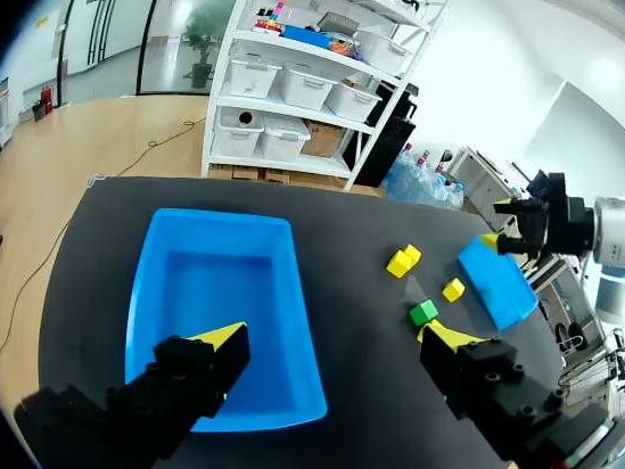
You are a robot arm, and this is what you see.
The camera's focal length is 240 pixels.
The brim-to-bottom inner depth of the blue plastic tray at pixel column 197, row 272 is 0.069 m.
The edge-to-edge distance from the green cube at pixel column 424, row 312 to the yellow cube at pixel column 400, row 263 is 0.064 m.
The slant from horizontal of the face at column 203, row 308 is 1°.
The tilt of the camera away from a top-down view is 46°.
